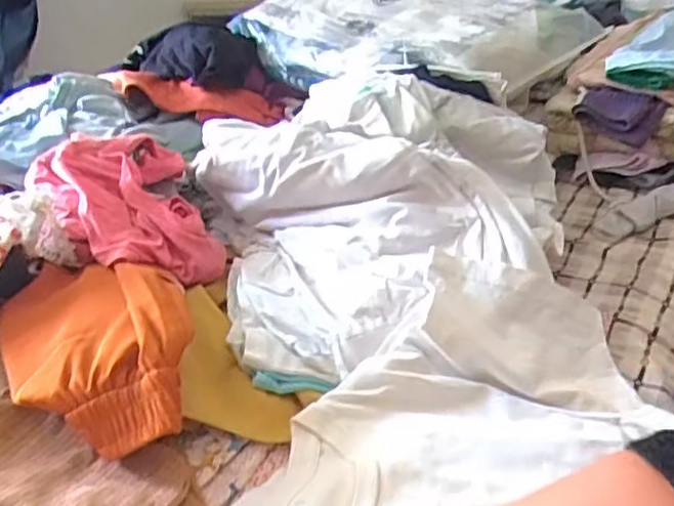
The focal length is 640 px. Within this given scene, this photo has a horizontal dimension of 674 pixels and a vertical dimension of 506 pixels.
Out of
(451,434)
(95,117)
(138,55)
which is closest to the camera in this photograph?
(451,434)

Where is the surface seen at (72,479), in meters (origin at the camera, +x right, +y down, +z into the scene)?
(-0.189, 0.162, 0.454)

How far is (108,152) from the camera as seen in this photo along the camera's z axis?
71.2 cm

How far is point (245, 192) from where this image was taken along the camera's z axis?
2.338 ft

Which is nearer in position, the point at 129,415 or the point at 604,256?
the point at 129,415

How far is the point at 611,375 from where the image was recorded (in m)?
0.578

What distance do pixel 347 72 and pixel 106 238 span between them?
0.527m

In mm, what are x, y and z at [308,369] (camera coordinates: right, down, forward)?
(-25, 104, 566)

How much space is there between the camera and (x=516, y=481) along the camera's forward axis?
1.541 ft

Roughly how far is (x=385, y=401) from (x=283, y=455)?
0.315 feet

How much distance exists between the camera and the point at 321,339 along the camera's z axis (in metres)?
0.579

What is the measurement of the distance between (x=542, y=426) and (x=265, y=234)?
1.237ft

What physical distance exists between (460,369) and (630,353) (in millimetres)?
184

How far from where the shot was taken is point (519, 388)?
539 mm

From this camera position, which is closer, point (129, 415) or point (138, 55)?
point (129, 415)

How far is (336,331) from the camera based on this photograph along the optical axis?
22.58 inches

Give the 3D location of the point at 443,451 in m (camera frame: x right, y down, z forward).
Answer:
(0.082, 0.154, 0.493)

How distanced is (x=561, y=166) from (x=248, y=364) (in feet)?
2.234

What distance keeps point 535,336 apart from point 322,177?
0.258 meters

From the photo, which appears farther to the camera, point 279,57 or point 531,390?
point 279,57

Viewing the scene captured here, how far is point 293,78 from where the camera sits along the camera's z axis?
108.9 centimetres

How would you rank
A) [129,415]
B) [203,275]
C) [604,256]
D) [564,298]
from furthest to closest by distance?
[604,256]
[203,275]
[564,298]
[129,415]

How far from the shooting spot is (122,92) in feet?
3.335
